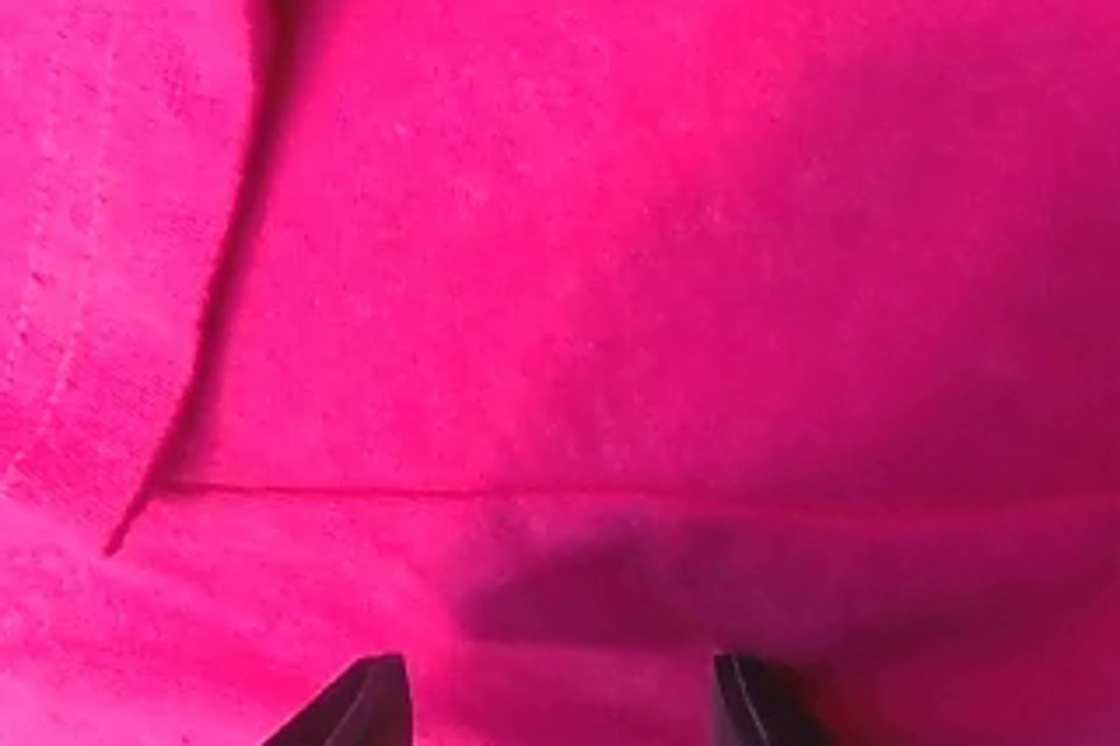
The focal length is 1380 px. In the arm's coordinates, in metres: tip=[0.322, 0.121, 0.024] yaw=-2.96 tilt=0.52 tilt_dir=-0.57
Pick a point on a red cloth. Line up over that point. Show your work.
Red cloth: at (964, 194)
Where the gripper would land: (575, 662)
Error right in the picture ≈ 0.037 m
Error up in the picture ≈ 0.057 m
Picture right, in the arm's axes = (cos(yaw), sin(yaw)) = (cos(-2.96), sin(-2.96)) = (-0.984, -0.181)
Picture up, in the arm's axes = (-sin(yaw), cos(yaw)) = (0.181, -0.984)
Move = error right × picture right + error up × picture up = 0.037 × (-0.984, -0.181) + 0.057 × (0.181, -0.984) = (-0.026, -0.063) m
New position = tip + move = (0.322, 0.121) + (-0.026, -0.063) = (0.296, 0.058) m
Length of the move = √((-0.026)² + (-0.063)²) = 0.068 m
Lined up before moving (within 0.02 m)? 0.068 ≥ 0.02, so no
